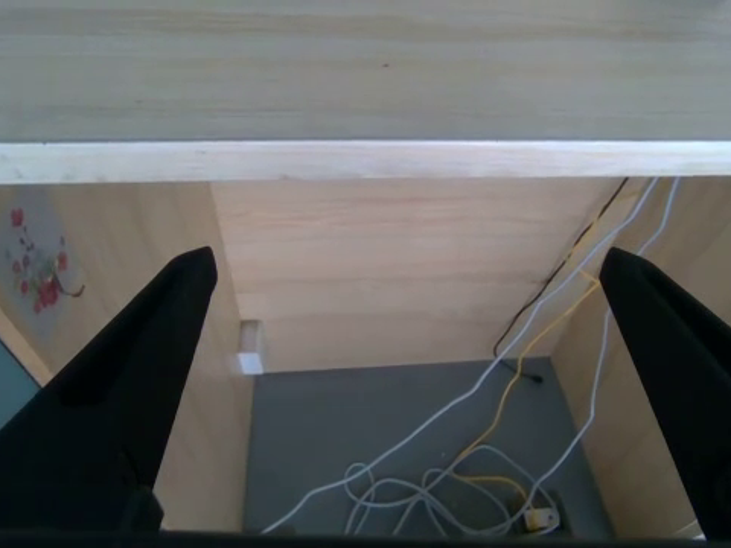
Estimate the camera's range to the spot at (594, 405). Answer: 1069 millimeters
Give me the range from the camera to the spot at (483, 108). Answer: 203 millimeters
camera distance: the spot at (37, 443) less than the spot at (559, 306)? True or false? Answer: true
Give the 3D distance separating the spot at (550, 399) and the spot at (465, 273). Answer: 420 millimeters
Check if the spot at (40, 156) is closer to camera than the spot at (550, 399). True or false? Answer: true
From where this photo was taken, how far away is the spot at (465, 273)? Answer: 1012 millimeters
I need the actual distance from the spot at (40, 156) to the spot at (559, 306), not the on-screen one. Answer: 1072 millimeters
